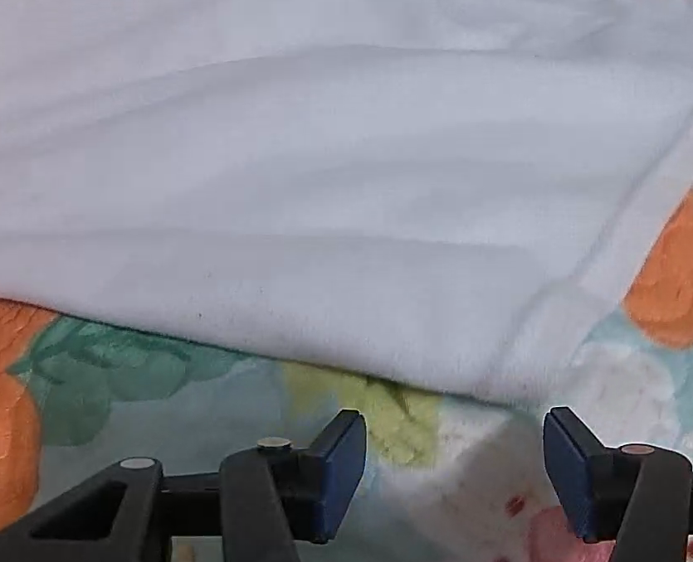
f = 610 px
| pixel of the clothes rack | Can't see any clothes rack. |
